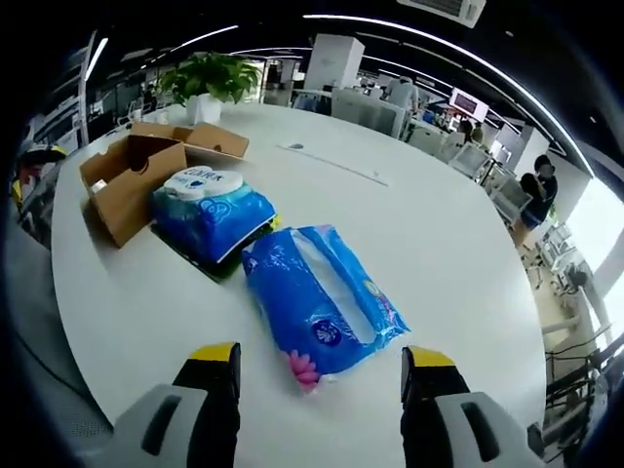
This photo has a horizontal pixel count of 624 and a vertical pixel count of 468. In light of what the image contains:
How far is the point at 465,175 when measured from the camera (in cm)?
195.4

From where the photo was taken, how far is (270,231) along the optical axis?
24.6 cm

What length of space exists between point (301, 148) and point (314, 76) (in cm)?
562.3

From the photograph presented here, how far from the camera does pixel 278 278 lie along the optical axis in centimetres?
14.5

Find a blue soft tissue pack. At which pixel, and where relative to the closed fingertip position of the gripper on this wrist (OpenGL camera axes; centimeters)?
(327, 301), offset (-0.8, 2.3, -0.3)

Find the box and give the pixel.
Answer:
(132, 175)

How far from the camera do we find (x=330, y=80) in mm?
3970

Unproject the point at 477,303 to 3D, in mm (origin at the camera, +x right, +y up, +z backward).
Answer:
(229, -76, -232)

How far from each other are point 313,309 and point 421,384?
0.08 metres

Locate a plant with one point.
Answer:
[205, 78]

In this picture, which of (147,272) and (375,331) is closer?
(375,331)

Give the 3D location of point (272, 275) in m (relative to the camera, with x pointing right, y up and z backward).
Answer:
(-0.036, -0.017, -0.148)

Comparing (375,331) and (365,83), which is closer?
(375,331)

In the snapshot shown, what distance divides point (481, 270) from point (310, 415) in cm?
34.9

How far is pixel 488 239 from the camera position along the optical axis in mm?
377

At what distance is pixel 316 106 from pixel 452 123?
2785 millimetres

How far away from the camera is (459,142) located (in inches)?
70.29

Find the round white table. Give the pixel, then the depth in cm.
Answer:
(409, 224), 32.5 cm

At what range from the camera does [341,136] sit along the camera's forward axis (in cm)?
62.8

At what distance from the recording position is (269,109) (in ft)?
2.79

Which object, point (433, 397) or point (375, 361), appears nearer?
point (433, 397)
